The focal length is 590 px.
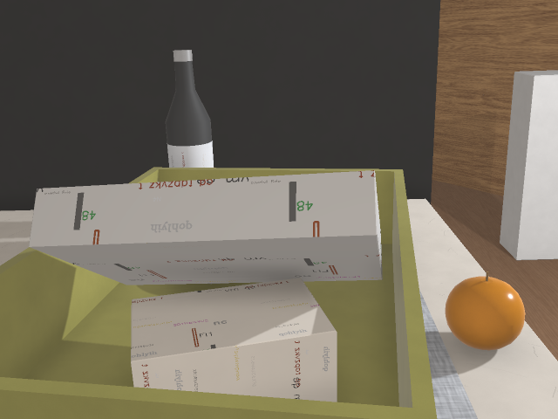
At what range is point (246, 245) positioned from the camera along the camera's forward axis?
0.48 metres

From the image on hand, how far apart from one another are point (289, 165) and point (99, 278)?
0.49 m

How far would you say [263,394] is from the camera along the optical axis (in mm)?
514

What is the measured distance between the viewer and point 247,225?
468 mm

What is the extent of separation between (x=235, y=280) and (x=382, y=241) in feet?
1.14

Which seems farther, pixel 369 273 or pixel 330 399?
pixel 369 273

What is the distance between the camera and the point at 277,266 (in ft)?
1.86

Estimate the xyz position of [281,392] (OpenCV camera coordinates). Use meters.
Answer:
(0.002, 0.161, 0.518)

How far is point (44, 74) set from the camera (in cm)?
109.0

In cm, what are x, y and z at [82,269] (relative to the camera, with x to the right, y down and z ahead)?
(-23.8, 7.2, 70.8)

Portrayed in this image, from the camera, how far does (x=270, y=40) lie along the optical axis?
1.07m

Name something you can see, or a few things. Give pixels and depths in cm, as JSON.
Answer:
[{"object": "box", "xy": [216, 229], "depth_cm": 47.2}]

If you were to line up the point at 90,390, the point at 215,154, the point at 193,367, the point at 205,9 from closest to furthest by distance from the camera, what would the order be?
the point at 90,390 < the point at 193,367 < the point at 205,9 < the point at 215,154

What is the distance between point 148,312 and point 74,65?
69.1 centimetres

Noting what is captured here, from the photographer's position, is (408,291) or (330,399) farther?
(330,399)

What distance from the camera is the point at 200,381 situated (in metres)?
0.50

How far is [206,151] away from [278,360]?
1.775 feet

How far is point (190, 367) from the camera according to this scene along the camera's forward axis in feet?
1.61
